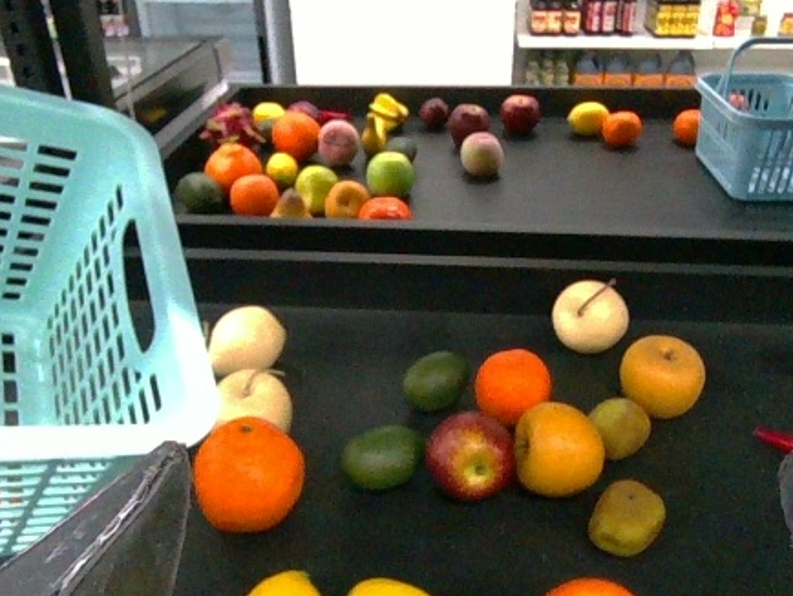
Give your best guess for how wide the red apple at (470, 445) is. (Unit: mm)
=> 77 millimetres
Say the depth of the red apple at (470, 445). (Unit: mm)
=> 634 millimetres
